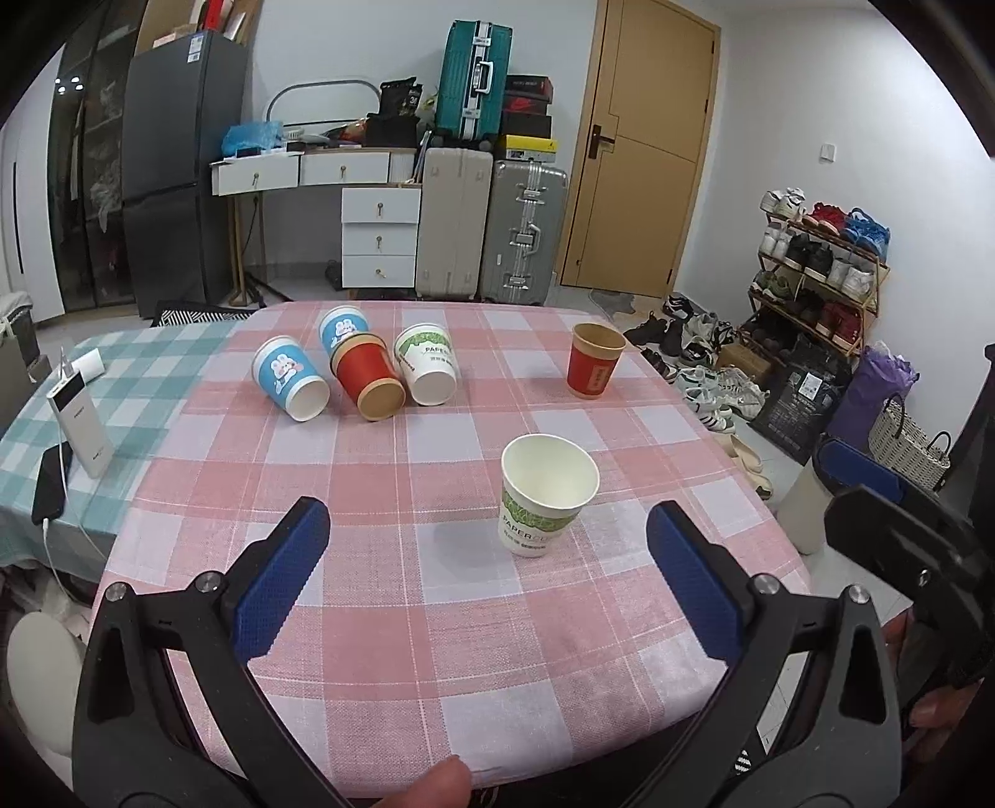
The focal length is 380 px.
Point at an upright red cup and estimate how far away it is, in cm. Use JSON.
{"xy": [594, 360], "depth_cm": 47.0}
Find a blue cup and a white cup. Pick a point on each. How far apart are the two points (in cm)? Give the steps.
Blue cup: at (290, 378), depth ≈ 37.1 cm
White cup: at (428, 363), depth ≈ 42.9 cm
Offset across the image ≈ 14.6 cm
Depth offset = 42.9 - 37.1 = 5.8 cm
Distance = √(offset across the image² + depth offset²) = √(14.6² + 5.8²) = 15.7 cm
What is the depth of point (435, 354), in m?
0.440
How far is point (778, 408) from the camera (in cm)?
124.8
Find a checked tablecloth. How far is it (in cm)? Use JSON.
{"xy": [436, 621], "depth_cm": 24.1}
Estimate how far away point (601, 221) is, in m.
2.248
